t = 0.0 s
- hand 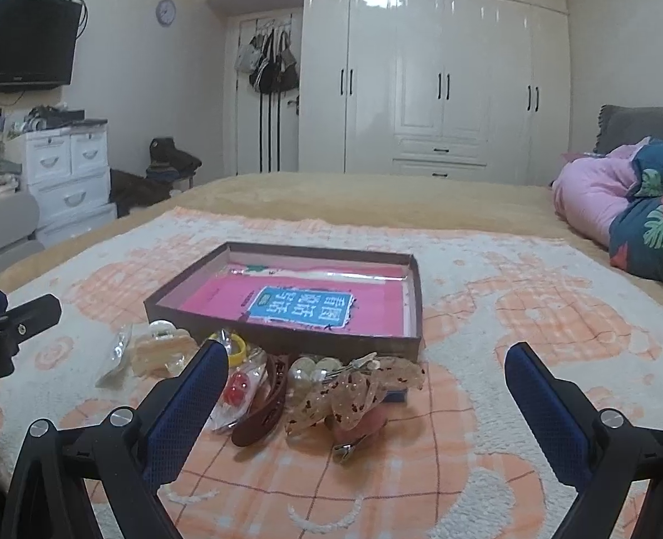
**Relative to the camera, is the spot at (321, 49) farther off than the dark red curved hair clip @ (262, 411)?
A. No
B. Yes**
B

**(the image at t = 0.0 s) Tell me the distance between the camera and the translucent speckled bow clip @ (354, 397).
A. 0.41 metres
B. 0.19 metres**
B

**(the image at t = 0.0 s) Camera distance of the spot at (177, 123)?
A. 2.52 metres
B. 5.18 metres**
A

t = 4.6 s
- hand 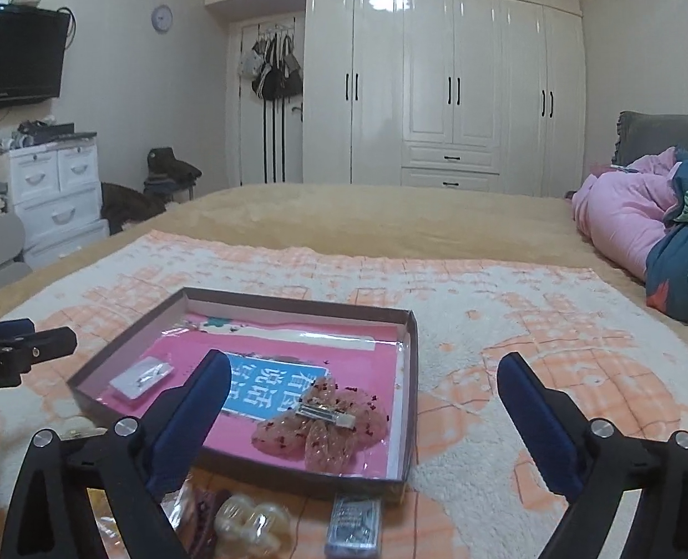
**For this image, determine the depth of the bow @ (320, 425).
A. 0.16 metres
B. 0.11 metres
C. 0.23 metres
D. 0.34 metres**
C

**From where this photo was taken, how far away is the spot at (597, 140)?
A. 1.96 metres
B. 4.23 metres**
A

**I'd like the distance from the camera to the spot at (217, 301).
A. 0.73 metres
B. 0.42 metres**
B

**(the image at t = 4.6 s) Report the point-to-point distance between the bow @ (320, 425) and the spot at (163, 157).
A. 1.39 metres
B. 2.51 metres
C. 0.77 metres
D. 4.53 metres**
B

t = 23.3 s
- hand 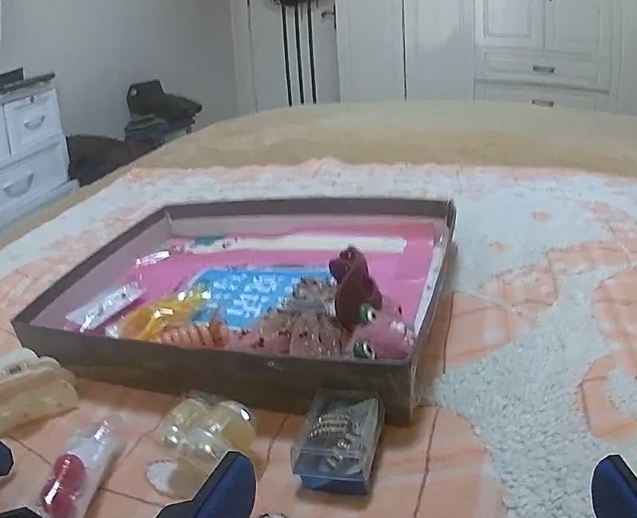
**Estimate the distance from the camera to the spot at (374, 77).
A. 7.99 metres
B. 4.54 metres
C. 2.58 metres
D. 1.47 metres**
C

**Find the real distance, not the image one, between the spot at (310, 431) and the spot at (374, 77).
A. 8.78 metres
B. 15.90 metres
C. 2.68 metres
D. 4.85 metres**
C

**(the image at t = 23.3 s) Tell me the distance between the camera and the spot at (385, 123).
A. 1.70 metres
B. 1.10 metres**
B

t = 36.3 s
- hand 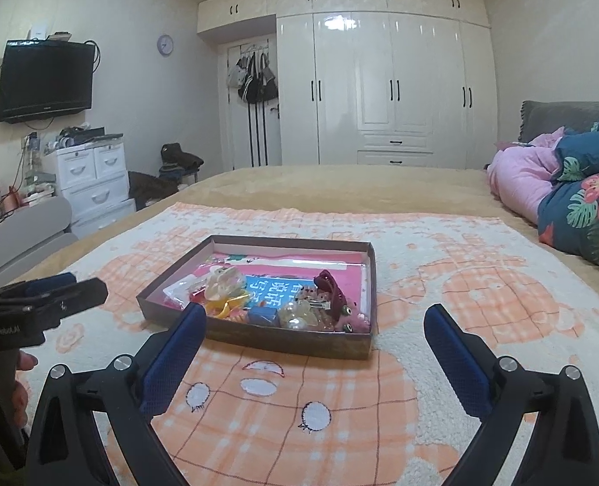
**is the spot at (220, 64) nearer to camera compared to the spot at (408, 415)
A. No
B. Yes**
A

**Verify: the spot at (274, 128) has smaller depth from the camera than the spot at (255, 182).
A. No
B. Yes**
A

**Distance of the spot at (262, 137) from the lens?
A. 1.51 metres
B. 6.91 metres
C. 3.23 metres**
C

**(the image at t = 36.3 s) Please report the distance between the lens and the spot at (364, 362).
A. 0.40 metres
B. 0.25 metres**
B

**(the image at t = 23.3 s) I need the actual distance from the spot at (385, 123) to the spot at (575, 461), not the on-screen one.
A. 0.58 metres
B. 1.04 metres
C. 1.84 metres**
B

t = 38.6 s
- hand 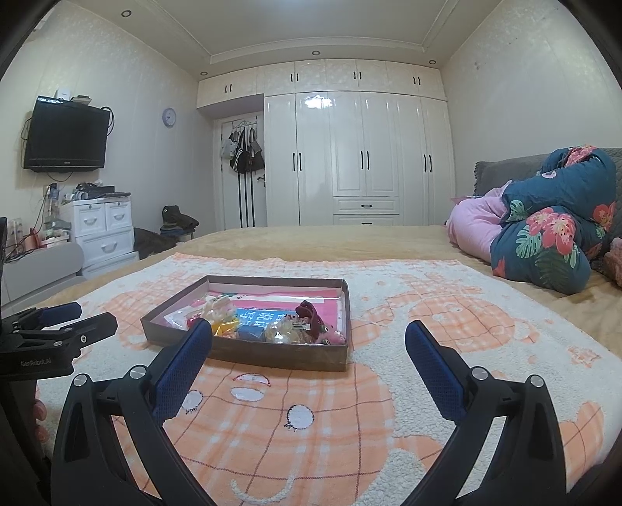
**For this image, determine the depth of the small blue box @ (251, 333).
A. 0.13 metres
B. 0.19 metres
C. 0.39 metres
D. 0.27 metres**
D

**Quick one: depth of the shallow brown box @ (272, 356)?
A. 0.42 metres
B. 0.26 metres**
B

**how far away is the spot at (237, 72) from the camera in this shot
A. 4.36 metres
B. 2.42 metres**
B

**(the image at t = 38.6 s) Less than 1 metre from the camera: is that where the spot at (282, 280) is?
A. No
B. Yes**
B

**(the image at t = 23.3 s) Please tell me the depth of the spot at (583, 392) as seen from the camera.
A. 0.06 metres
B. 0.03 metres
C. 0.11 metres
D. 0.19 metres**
D

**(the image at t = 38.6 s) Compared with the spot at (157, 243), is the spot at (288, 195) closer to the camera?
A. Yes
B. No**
B

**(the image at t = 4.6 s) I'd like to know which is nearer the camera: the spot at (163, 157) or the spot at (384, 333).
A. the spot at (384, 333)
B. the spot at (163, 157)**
A

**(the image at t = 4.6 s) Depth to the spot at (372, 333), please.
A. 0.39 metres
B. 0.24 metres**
A

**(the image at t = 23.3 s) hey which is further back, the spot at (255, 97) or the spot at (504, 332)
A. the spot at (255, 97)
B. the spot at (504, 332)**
A

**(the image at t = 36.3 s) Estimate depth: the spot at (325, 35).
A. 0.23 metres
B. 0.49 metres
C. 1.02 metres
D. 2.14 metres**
D

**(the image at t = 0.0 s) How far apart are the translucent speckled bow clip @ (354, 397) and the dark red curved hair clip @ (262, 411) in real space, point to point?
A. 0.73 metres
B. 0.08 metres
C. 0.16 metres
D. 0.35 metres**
B

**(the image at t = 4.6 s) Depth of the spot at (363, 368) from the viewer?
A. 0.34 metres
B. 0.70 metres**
A

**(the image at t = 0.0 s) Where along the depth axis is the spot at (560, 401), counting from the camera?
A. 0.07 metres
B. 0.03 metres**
A

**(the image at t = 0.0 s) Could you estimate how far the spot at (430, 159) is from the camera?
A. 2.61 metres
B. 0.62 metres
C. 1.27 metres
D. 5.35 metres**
A

